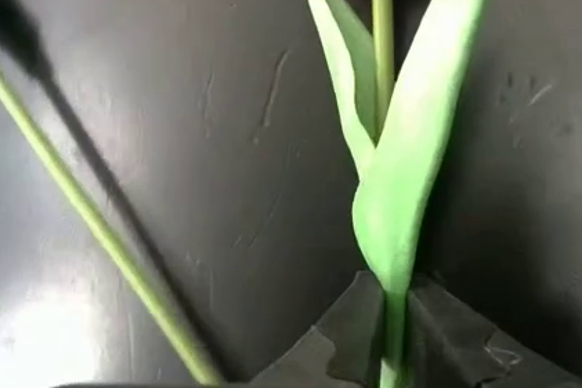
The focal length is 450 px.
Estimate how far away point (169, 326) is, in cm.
12.4
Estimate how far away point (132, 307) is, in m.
0.130
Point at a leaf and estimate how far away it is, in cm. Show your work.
Position in the image: (349, 47)
Opposite edges: (330, 72), (374, 60)
Size in the image = √((374 − 330)² + (72 − 60)²) = 46 px
Actual size ≈ 1.1 cm
Depth = focal length × actual size ÷ size in the image = 450 × 1.1 ÷ 46 = 10.8 cm
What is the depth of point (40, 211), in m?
0.142
